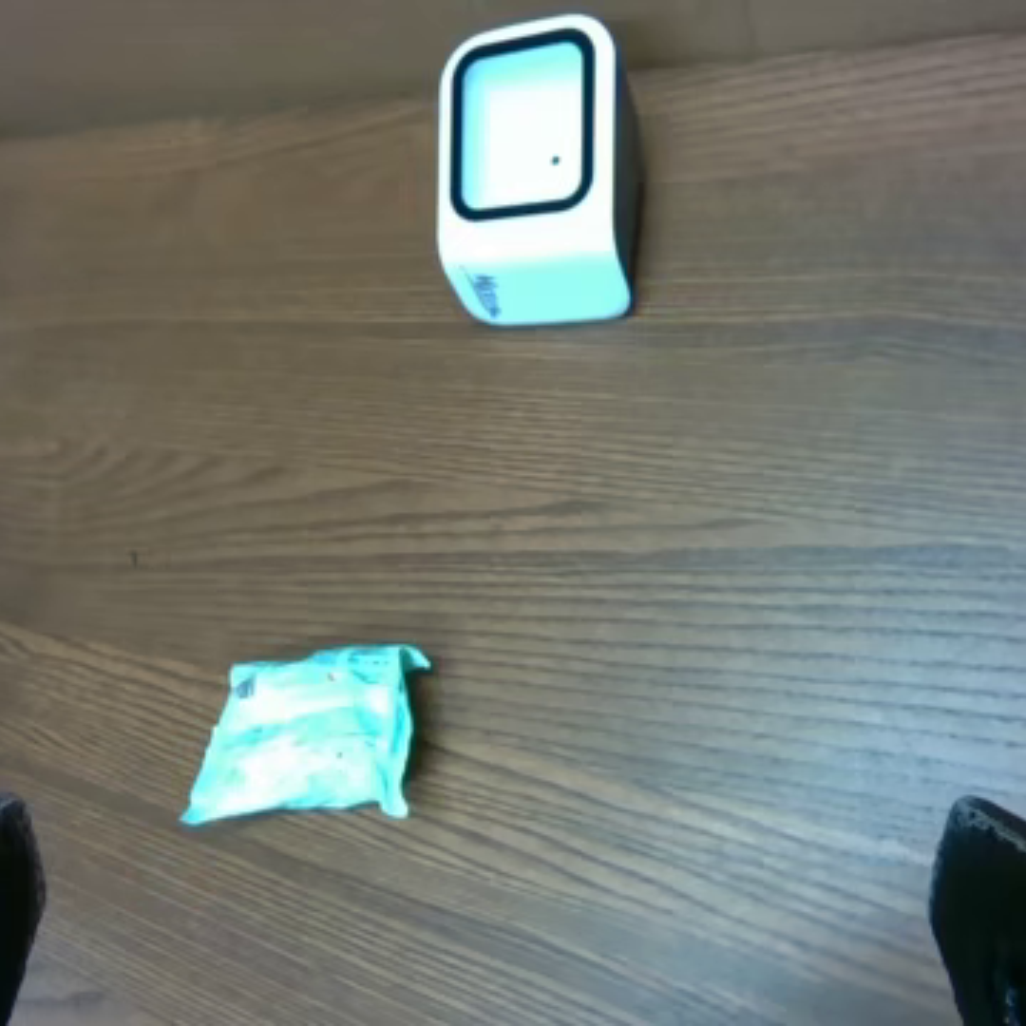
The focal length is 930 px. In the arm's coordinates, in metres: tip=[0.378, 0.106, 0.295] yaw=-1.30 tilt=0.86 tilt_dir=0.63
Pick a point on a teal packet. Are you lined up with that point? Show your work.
Teal packet: at (314, 725)
Going straight down, the gripper lands at: (776, 856)
Error right in the picture: about -0.197 m
Error up in the picture: about 0.056 m
Picture right, in the arm's axes = (cos(yaw), sin(yaw)) = (cos(-1.30), sin(-1.30)) = (0.267, -0.964)
Picture up, in the arm's axes = (-sin(yaw), cos(yaw)) = (0.964, 0.267)
Move = error right * picture right + error up * picture up = -0.197 * (0.267, -0.964) + 0.056 * (0.964, 0.267) = (0.001, 0.205) m
Goal = tip + move = (0.378, 0.106) + (0.001, 0.205) = (0.379, 0.311) m
Distance to move = sqrt(0.001^2 + 0.205^2) = 0.205 m
Lined up (within 0.02 m)? 0.205 >= 0.02, so no
